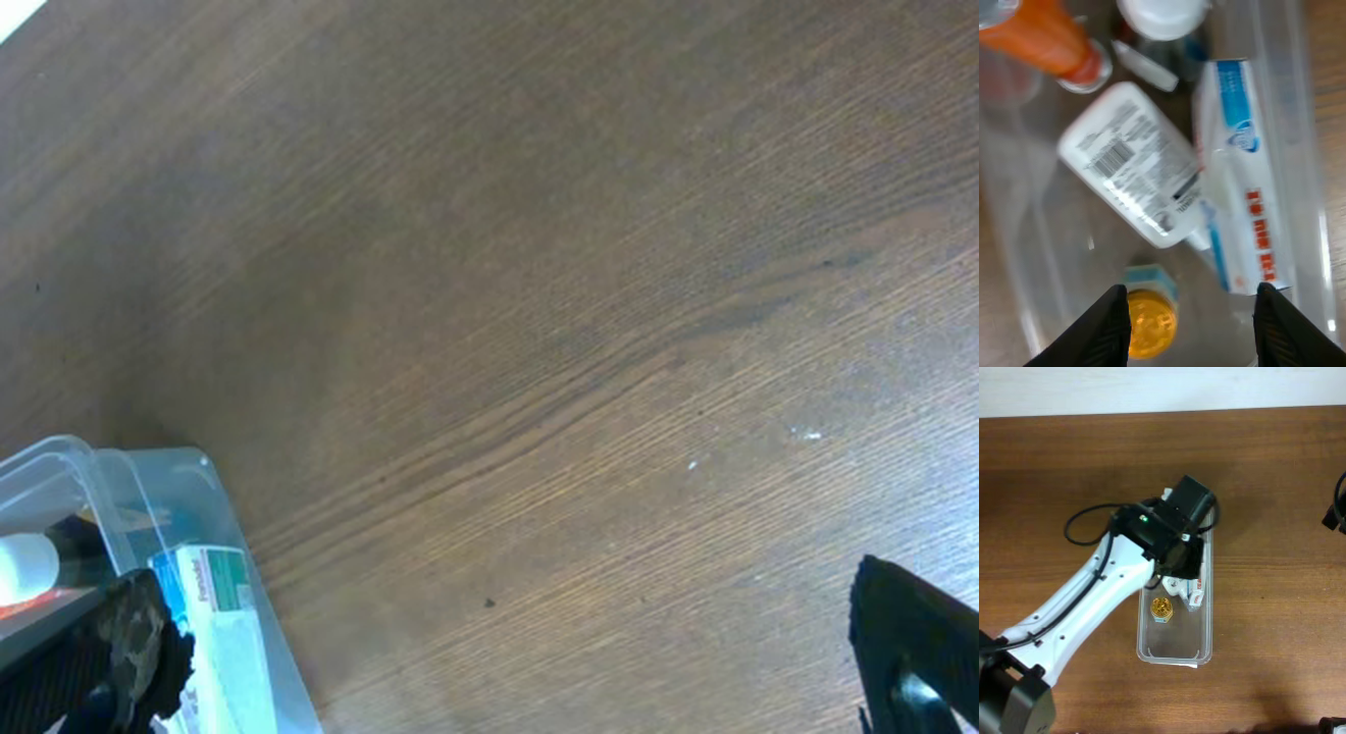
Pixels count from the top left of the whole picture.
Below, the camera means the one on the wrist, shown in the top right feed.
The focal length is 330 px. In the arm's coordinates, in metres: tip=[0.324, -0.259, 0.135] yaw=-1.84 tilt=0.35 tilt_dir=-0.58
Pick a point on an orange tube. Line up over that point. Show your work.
Orange tube: pixel (1042, 29)
Going straight down, the gripper lands at: (1174, 217)
Offset right in the picture ≈ -0.046 m
Offset up in the picture ≈ 0.082 m
Picture right, in the arm's axes = (cos(yaw), sin(yaw)) = (cos(-1.84), sin(-1.84)) = (-0.266, -0.964)
Picture up, in the arm's axes = (-sin(yaw), cos(yaw)) = (0.964, -0.266)
Move = offset right * picture right + offset up * picture up = -0.046 * (-0.266, -0.964) + 0.082 * (0.964, -0.266) = (0.091, 0.023) m
Target = tip + move = (0.324, -0.259) + (0.091, 0.023) = (0.415, -0.236) m
Length of the move = sqrt(0.091^2 + 0.023^2) = 0.094 m
Lined up already (within 0.02 m)? 0.094 >= 0.02, so no
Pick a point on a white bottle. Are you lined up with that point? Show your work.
White bottle: pixel (1139, 162)
Going straight down, the gripper lands at: (1174, 217)
Offset right in the picture ≈ -0.021 m
Offset up in the picture ≈ 0.034 m
Picture right, in the arm's axes = (cos(yaw), sin(yaw)) = (cos(-1.84), sin(-1.84)) = (-0.266, -0.964)
Picture up, in the arm's axes = (-sin(yaw), cos(yaw)) = (0.964, -0.266)
Move = offset right * picture right + offset up * picture up = -0.021 * (-0.266, -0.964) + 0.034 * (0.964, -0.266) = (0.038, 0.011) m
Target = tip + move = (0.324, -0.259) + (0.038, 0.011) = (0.362, -0.248) m
Length of the move = sqrt(0.038^2 + 0.011^2) = 0.040 m
Lined up (within 0.02 m)? 0.040 >= 0.02, so no
